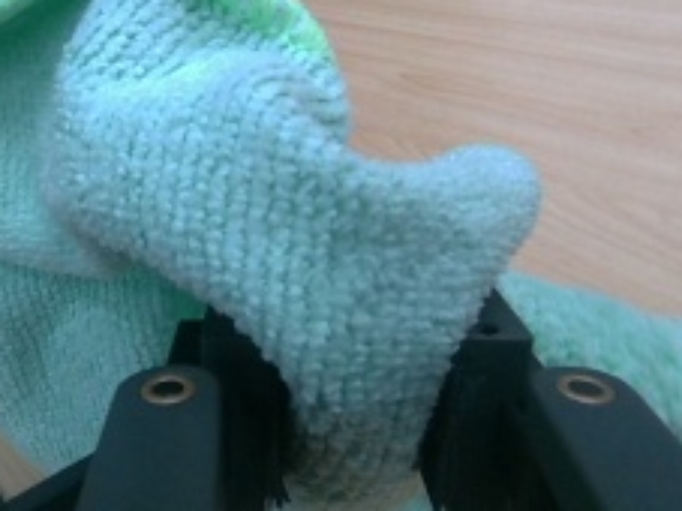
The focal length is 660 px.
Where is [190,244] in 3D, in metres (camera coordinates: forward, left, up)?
(0.076, 0.018, 0.001)

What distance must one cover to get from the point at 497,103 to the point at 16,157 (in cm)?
27.5

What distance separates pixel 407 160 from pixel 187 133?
0.774 feet

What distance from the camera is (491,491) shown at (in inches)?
3.23

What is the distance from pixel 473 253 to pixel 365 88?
295 millimetres

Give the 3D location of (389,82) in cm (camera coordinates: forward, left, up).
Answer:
(36.0, -2.6, 9.5)

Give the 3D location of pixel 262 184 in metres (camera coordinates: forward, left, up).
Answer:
(0.074, 0.009, 0.008)

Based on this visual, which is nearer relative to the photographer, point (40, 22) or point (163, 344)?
point (40, 22)

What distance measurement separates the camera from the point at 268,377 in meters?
0.080

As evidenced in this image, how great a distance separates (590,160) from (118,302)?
23.2cm

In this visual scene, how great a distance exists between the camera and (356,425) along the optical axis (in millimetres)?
81

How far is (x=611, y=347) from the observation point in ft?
0.505

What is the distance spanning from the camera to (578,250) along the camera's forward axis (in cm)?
24.5

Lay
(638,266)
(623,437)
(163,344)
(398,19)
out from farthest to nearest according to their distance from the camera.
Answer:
(398,19)
(638,266)
(163,344)
(623,437)

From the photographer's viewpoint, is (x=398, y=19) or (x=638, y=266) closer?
(x=638, y=266)

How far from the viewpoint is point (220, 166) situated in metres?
0.074

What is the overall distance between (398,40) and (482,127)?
11.2cm

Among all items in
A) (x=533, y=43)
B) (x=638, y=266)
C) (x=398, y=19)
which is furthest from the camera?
(x=398, y=19)

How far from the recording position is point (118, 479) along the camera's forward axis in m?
0.057

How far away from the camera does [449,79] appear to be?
352 millimetres

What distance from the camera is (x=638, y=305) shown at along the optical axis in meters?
0.223

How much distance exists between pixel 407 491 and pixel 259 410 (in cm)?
2.7

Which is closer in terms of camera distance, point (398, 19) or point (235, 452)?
point (235, 452)
